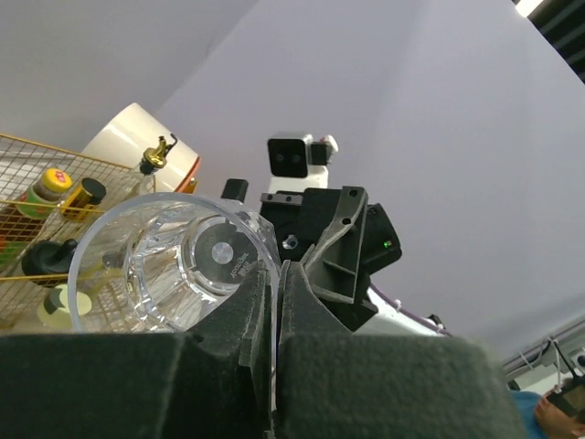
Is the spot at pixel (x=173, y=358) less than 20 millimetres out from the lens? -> No
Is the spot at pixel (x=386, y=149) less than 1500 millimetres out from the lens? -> Yes
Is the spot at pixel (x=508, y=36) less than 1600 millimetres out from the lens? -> Yes
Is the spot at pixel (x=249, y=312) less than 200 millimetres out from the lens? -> Yes
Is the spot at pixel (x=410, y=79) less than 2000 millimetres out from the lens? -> Yes
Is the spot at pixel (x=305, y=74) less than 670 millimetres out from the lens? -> No
